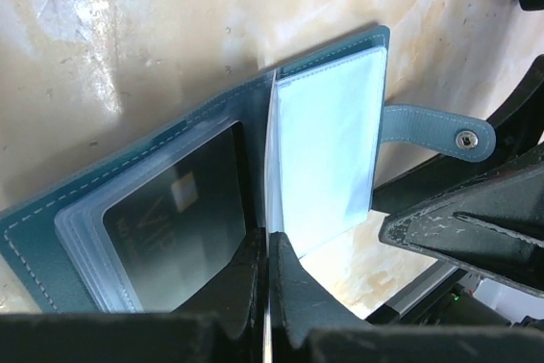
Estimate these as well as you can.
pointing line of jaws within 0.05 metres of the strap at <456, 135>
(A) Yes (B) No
(B) No
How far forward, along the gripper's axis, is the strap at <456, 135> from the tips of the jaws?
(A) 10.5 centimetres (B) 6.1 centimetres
(B) 6.1 centimetres
